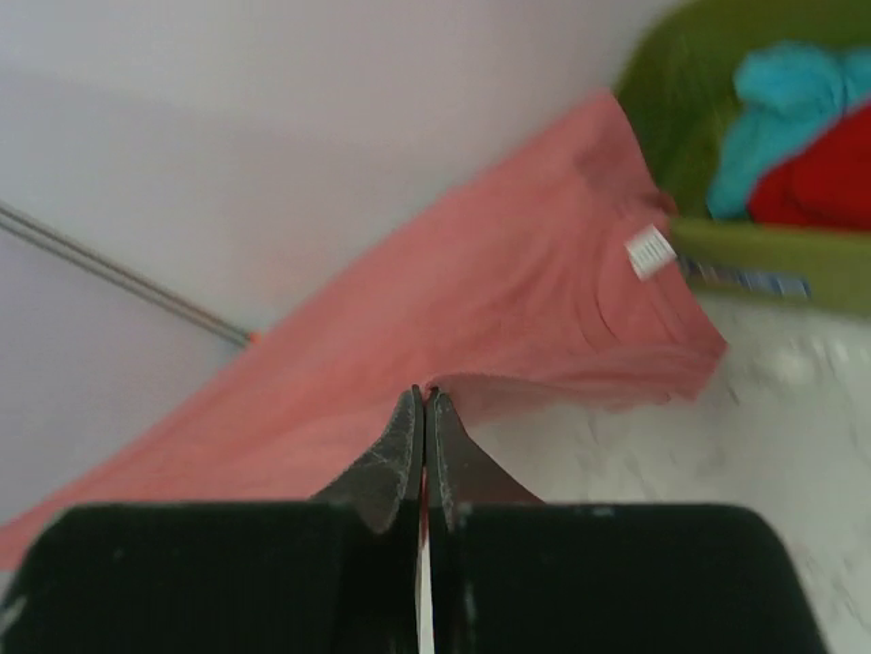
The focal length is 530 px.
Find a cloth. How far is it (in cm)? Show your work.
Pixel: (796, 87)
Endpoints: (736, 73), (805, 147)
Size in pixels = √((805 − 736)² + (147 − 73)²) = 101 px
Actual size ≈ 10.2 cm
Depth = focal length × actual size / size in pixels = 530 × 10.2 / 101 = 53.5 cm
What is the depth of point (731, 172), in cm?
56.4
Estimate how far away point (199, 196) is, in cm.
78.3
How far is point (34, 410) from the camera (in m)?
0.795
